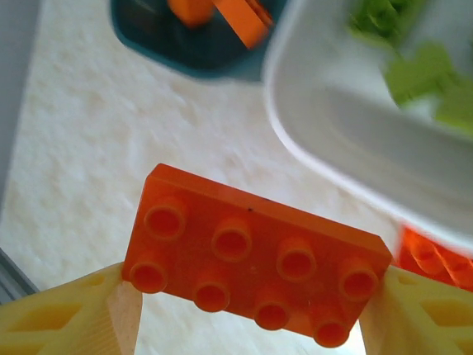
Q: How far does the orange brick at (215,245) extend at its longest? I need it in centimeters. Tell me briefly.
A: close to 6.0 cm
